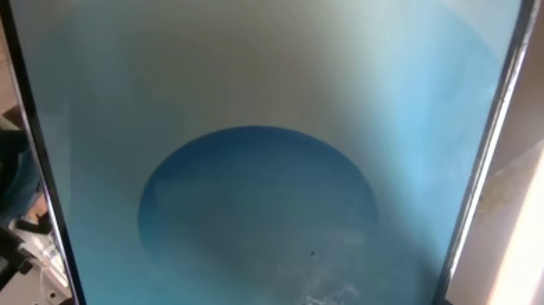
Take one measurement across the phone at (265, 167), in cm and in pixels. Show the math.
Physical size ≈ 7.4 cm
Edges: (40, 167), (486, 167)
Size in pixels = 486 - 40 = 446 px
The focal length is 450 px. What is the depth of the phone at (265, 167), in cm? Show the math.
Distance from the camera = focal length · physical size / size in pixels = 450 · 7.4 / 446 = 7.5 cm
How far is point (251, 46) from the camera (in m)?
0.068
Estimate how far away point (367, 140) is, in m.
0.074
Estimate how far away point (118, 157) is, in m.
0.076
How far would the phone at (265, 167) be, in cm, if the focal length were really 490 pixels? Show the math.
Distance from the camera = focal length · physical size / size in pixels = 490 · 7.4 / 446 = 8.1 cm
